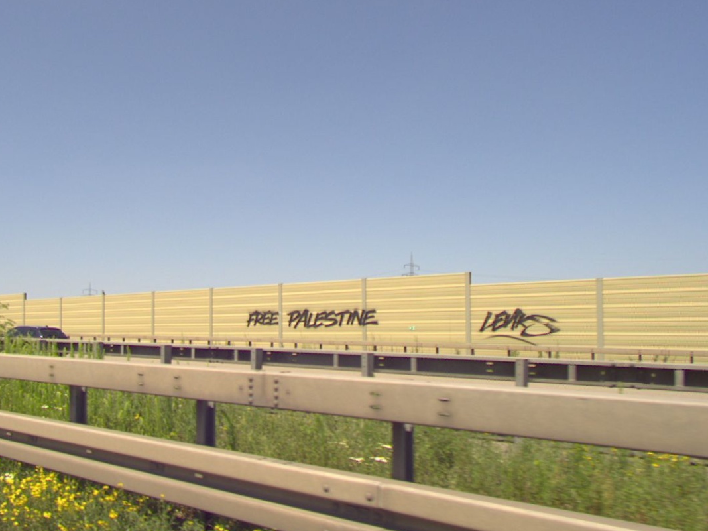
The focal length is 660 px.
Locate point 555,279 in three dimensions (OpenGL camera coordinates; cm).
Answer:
(759, -58, -2734)

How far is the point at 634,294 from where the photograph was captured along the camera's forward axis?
25.9 metres

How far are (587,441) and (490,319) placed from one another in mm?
26352

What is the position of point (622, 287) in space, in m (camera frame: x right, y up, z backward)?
(9.54, -0.84, -26.16)

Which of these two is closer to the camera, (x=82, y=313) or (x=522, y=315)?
(x=522, y=315)

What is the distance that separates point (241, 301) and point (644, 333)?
19.1 m

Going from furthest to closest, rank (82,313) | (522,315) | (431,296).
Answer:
(82,313)
(431,296)
(522,315)

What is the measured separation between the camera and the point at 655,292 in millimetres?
25586

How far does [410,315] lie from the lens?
30.4 meters

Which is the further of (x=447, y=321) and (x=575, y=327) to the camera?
(x=447, y=321)

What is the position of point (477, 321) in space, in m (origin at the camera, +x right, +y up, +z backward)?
(5.00, -2.32, -28.78)

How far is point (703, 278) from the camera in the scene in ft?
81.8

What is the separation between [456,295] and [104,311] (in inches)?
955

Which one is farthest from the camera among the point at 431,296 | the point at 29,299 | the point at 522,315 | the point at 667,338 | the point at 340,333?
the point at 29,299

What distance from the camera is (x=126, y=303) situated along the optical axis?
40.7m

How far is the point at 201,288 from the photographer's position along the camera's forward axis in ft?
122

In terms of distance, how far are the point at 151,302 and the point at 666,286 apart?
27085 mm

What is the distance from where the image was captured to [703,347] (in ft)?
81.2

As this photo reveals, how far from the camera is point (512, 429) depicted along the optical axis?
2.71m

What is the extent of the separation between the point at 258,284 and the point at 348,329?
5.97 metres

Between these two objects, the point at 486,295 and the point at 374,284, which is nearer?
the point at 486,295

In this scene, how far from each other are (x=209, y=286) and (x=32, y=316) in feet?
60.9

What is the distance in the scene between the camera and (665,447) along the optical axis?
244 cm
